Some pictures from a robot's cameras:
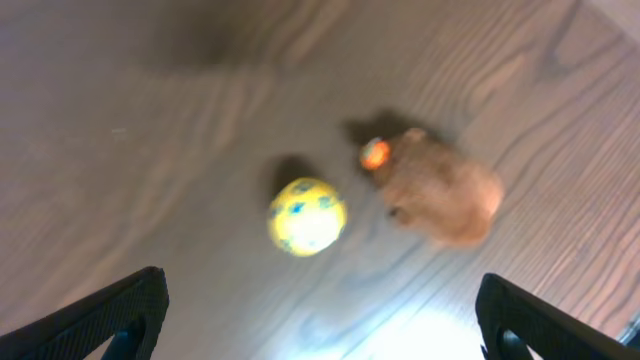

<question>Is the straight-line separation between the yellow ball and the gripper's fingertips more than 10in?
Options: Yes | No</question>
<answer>No</answer>
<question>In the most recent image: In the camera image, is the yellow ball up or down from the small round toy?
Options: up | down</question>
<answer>down</answer>
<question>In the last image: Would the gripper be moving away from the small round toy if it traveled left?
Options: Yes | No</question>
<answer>Yes</answer>
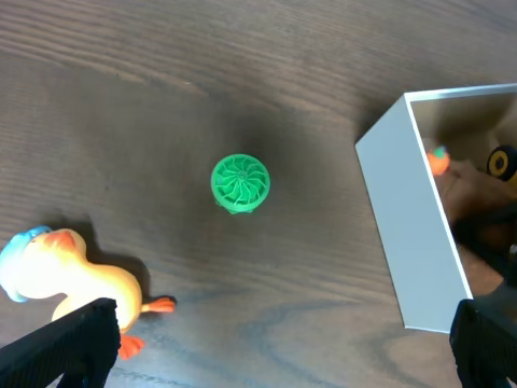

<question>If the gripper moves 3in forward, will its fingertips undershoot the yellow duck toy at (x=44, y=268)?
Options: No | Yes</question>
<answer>Yes</answer>
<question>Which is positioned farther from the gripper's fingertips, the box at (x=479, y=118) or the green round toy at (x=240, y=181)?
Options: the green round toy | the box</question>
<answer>the box</answer>
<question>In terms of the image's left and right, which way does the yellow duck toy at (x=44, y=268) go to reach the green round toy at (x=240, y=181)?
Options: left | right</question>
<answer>right</answer>
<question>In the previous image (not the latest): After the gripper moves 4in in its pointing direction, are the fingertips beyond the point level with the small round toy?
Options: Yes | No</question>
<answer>No</answer>
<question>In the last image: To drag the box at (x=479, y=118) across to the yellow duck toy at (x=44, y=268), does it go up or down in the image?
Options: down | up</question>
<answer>down</answer>
